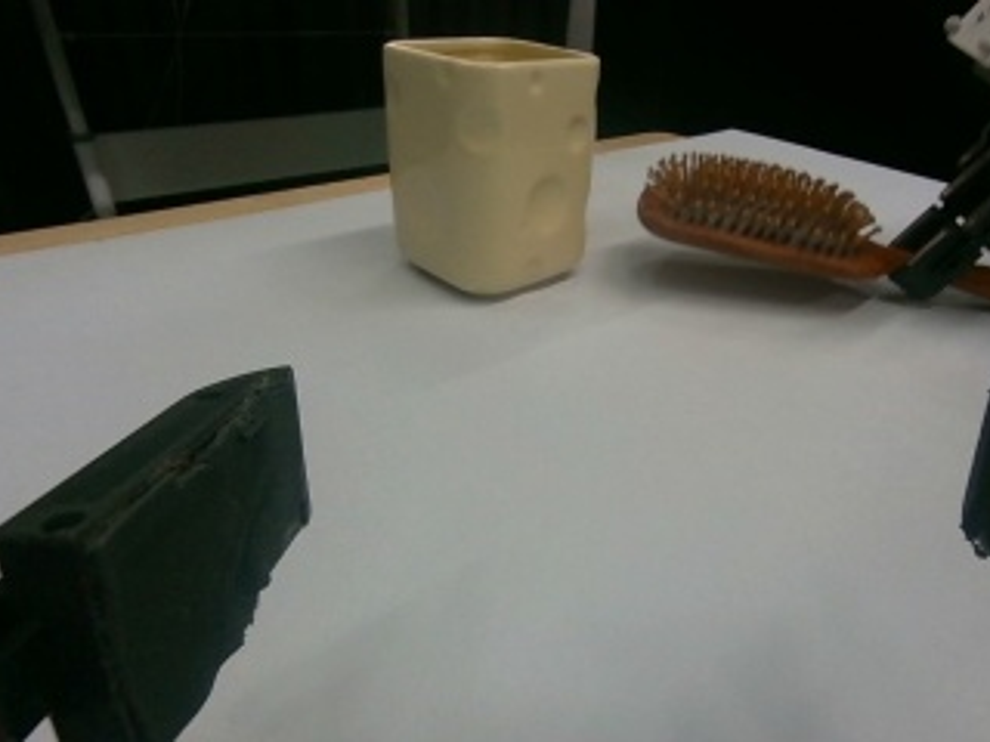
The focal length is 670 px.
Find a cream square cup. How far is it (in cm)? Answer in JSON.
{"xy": [487, 94], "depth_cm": 28.2}
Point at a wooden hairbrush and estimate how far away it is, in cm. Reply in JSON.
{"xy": [728, 205], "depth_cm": 34.5}
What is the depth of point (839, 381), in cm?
29.5
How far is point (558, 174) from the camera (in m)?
0.324
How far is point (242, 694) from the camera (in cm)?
15.7
